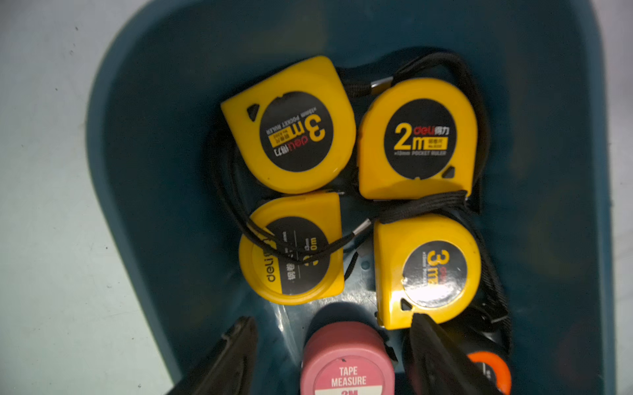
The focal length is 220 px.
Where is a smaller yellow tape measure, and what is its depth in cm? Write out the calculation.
Position in the image: (427, 255)
Edge pixels: (375, 273), (480, 268)
Size in pixels = sqrt((480 - 375)^2 + (273 - 268)^2) = 105 px
True size: about 5.1 cm
Distance = focal length * true size / size in pixels = 220 * 5.1 / 105 = 10.7 cm
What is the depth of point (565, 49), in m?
0.08
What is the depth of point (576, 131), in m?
0.08
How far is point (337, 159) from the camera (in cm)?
10.1
